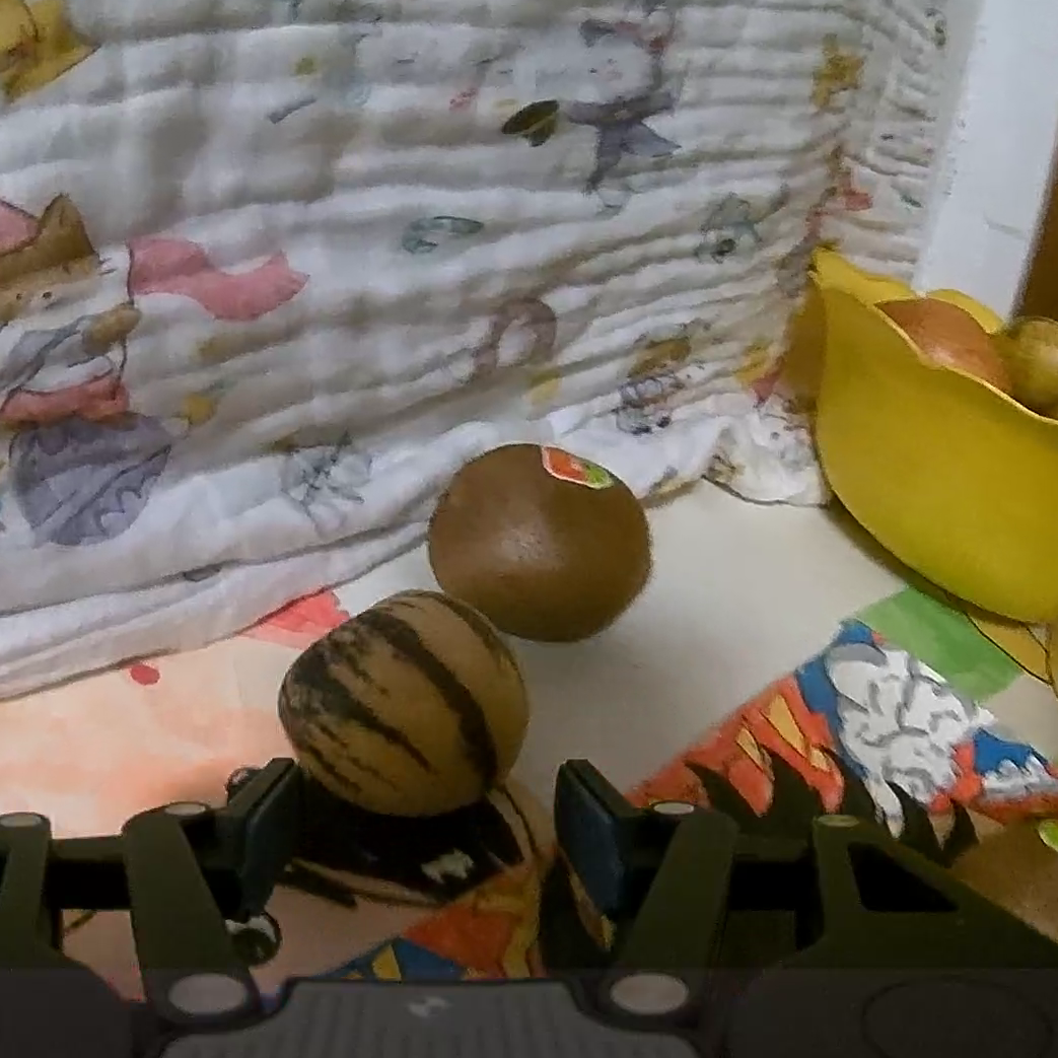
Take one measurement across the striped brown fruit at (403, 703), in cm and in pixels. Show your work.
Real span ≈ 4.3 cm
Endpoints: (353, 616), (462, 807)
Apparent span = sqrt((462 - 353)^2 + (807 - 616)^2) = 220 px
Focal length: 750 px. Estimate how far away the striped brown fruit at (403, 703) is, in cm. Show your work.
Depth = focal length * real span / apparent span = 750 * 4.3 / 220 = 14.7 cm
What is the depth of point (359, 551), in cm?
21.9
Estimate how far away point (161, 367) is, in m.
0.15
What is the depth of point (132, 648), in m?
0.18
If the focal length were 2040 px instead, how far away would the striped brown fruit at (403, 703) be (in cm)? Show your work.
Depth = focal length * real span / apparent span = 2040 * 4.3 / 220 = 39.9 cm
